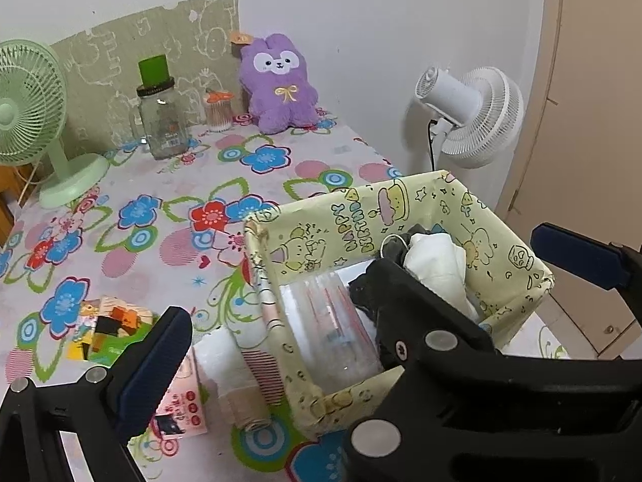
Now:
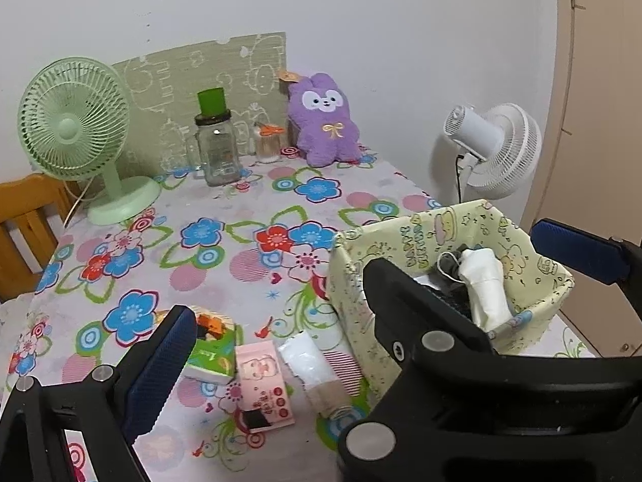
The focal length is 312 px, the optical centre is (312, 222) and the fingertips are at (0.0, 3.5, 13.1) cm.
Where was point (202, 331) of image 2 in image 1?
[114, 326]
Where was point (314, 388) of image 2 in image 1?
[228, 394]
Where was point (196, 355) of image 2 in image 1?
[106, 353]
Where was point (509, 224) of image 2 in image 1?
[474, 202]
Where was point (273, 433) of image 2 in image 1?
[186, 441]
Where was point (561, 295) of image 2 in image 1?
[539, 297]
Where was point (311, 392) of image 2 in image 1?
[225, 399]
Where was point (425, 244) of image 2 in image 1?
[367, 224]
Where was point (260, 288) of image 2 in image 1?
[187, 274]
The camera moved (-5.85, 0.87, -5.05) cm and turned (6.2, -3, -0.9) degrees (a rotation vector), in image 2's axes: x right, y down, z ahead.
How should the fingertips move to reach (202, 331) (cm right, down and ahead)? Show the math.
In image 1: (114, 326)
Lens distortion: too large to triangulate
Depth ~ 27.1 cm
Right of the camera ~ -10.5 cm
Down from the camera ~ 10.4 cm
From the fingertips = (right, down, depth) - fingertips = (-10.5, 10.4, 27.1) - (0.0, 3.5, 13.1) = (-10.5, 6.9, 14.0) cm
Would the fingertips close on that exact spot? no
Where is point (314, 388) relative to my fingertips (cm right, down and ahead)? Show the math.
In image 1: (228, 394)
Lens distortion: too large to triangulate
Depth ~ 24.4 cm
Right of the camera ~ 0.2 cm
Down from the camera ~ 14.4 cm
From the fingertips = (right, down, depth) - fingertips = (0.2, 14.4, 24.4) - (0.0, 3.5, 13.1) = (0.2, 10.9, 11.3) cm
Would the fingertips close on that exact spot? no
